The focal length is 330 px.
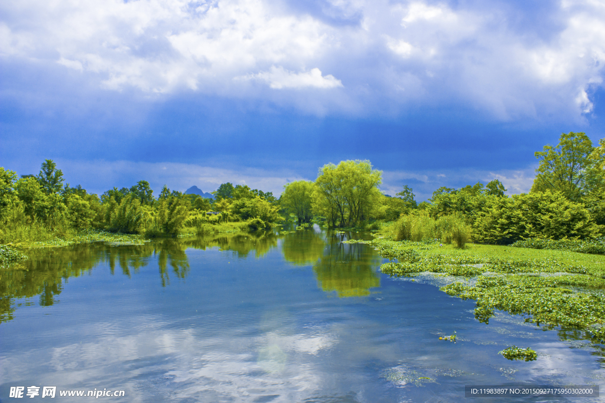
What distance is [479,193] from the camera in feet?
107

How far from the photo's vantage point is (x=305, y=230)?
5156 cm

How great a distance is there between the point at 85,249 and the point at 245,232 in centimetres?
2302

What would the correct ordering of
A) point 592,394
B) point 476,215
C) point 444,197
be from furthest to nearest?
point 444,197
point 476,215
point 592,394

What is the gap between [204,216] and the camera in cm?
4428

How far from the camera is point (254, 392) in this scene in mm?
5227

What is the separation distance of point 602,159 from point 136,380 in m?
36.4

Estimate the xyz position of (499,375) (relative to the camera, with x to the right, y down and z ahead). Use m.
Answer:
(3.34, 2.95, 5.61)

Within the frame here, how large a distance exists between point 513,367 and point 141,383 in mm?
6421

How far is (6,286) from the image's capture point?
11445mm

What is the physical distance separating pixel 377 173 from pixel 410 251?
1281 inches

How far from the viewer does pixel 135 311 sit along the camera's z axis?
923 centimetres

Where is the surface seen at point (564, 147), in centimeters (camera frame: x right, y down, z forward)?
(2276, -472, 2878)

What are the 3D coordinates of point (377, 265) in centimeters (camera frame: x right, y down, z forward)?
(372, 318, 1650)

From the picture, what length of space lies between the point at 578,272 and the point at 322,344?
10899mm

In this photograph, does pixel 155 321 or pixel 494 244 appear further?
pixel 494 244

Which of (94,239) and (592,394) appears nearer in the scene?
(592,394)

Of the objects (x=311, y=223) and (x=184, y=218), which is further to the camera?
(x=311, y=223)

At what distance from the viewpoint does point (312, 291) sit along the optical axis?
37.4 feet

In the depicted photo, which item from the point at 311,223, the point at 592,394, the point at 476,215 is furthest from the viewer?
the point at 311,223

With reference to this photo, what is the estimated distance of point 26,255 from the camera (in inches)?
704

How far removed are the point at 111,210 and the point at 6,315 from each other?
1105 inches

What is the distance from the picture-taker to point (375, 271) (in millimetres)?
14805
